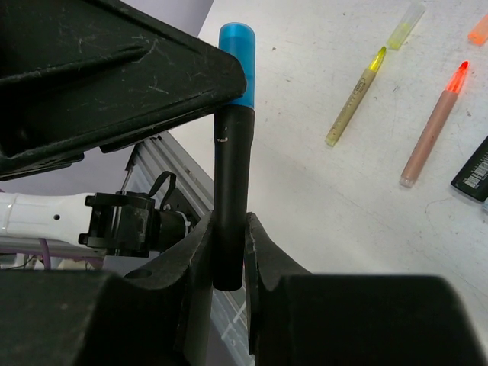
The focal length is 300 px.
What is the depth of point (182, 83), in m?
0.102
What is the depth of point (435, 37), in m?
0.259
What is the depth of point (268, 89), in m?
0.407
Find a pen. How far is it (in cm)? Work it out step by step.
Pixel: (368, 75)
Edge pixels: (328, 145), (385, 47)
Apparent span = sqrt((385 - 328)^2 + (145 - 47)^2) = 113 px
Real span ≈ 10.6 cm
Depth = focal length * real span / apparent span = 300 * 10.6 / 113 = 28.1 cm
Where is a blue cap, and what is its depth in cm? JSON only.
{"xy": [236, 38], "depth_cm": 12.0}
